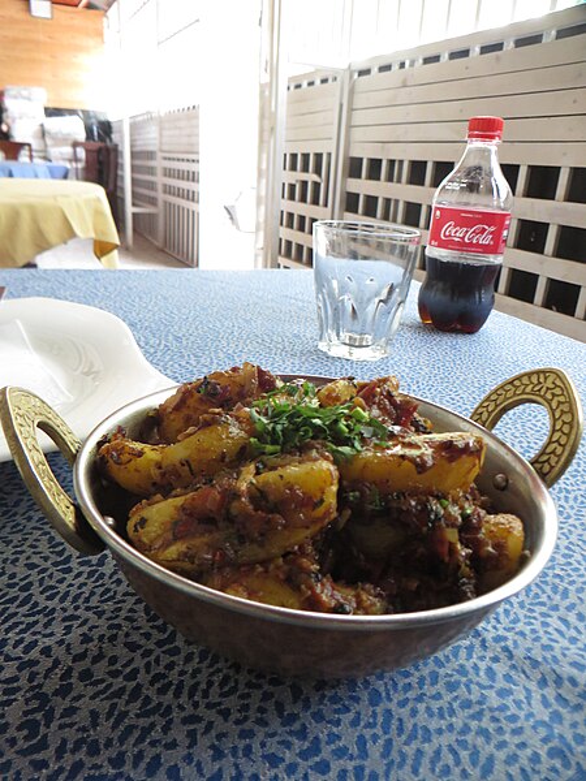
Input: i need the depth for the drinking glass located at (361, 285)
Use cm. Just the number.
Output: 69.2
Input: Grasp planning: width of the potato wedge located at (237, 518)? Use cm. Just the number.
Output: 2.7
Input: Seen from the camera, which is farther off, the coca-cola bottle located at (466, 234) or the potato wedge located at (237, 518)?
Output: coca-cola bottle
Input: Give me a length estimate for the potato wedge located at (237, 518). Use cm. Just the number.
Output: 6.5
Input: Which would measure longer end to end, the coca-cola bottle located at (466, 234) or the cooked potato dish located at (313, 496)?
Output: coca-cola bottle
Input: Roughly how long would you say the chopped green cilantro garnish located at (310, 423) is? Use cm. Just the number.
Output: 4.8
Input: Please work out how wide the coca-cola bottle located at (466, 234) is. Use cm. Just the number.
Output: 6.5
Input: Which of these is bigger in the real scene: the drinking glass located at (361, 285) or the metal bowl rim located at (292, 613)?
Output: metal bowl rim
